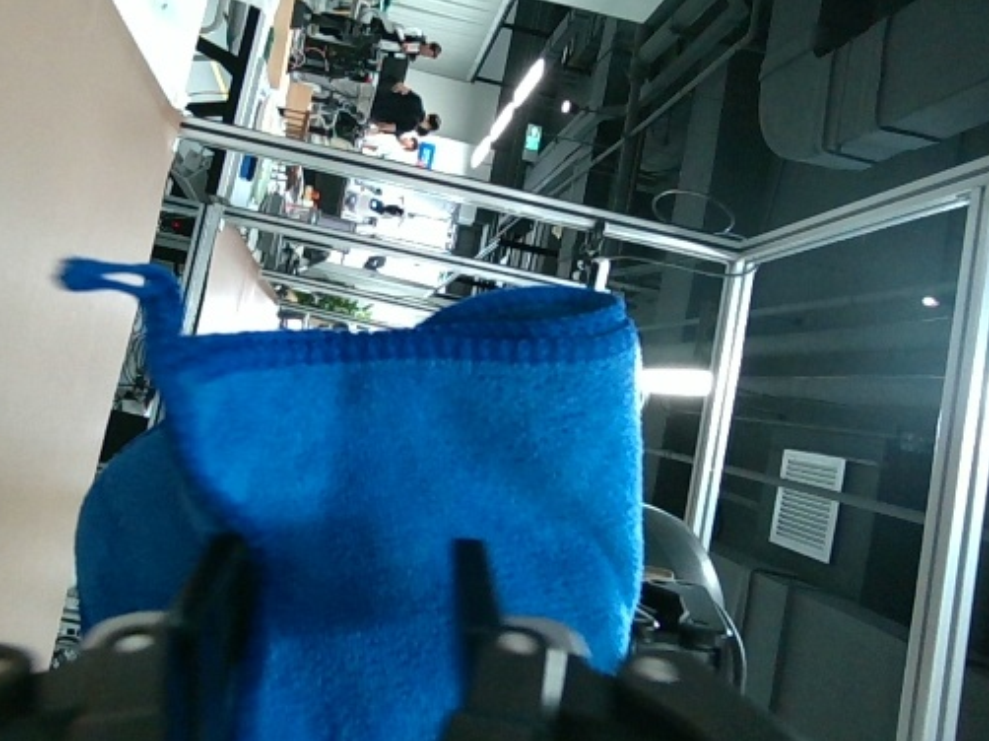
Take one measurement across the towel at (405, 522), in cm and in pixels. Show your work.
Physical span: about 12.1 cm
Edge pixels: (79, 522), (639, 522)
Span in pixels = 639 - 79 = 560 px
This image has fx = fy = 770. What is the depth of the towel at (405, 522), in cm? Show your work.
Depth = focal length * physical span / span in pixels = 770 * 12.1 / 560 = 16.6 cm
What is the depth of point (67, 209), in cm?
102.4
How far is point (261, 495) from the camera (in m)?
0.149
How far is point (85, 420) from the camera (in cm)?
129.1
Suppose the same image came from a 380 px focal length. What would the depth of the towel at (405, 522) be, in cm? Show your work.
Depth = focal length * physical span / span in pixels = 380 * 12.1 / 560 = 8.2 cm
